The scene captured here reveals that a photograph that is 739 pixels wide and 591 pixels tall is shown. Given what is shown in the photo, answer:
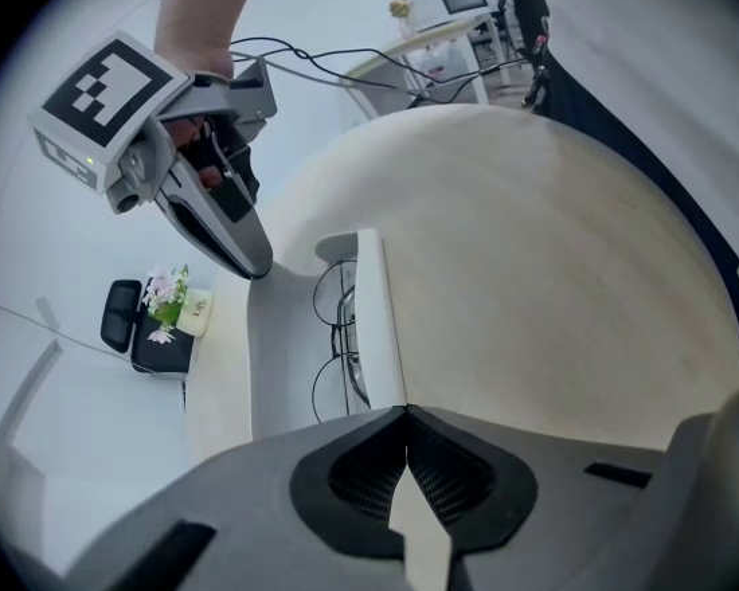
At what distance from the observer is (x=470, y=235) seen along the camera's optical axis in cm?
12.6

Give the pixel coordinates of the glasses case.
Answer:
[382,319]

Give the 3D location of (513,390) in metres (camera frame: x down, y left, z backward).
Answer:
(0.048, -0.072, -0.081)

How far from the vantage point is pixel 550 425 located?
64 mm

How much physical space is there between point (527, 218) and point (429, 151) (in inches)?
5.38

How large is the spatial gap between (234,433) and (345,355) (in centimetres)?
25.4

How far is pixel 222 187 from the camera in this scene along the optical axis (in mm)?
106

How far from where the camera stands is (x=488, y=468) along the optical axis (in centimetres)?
4.0

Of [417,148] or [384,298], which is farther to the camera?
[417,148]

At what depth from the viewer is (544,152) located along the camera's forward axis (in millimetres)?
109

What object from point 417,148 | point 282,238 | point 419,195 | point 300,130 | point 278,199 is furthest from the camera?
point 300,130

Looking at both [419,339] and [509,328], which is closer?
[509,328]

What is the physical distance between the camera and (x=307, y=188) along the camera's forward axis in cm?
34.0

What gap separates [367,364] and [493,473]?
0.089 meters

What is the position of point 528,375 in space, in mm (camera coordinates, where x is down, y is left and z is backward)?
(40, -79, -79)

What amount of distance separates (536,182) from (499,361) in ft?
0.431

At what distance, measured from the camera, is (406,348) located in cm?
12.6

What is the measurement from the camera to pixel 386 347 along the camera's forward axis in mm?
120
